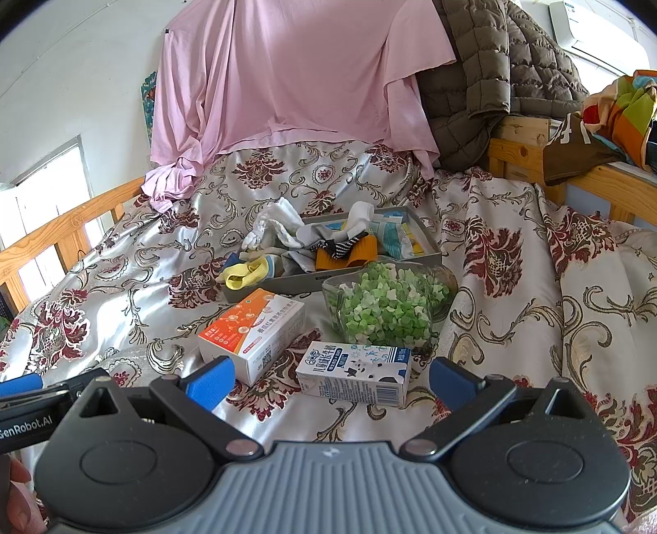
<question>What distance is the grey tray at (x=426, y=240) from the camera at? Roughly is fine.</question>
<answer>Roughly 20in.</answer>
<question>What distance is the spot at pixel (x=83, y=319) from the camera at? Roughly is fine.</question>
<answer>Roughly 13in.</answer>
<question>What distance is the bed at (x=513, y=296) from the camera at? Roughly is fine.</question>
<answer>Roughly 14in.</answer>
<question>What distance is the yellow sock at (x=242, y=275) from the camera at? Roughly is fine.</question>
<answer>Roughly 17in.</answer>
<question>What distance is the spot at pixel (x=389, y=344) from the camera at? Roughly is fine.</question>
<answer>Roughly 13in.</answer>
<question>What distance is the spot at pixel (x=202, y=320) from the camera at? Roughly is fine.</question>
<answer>Roughly 16in.</answer>
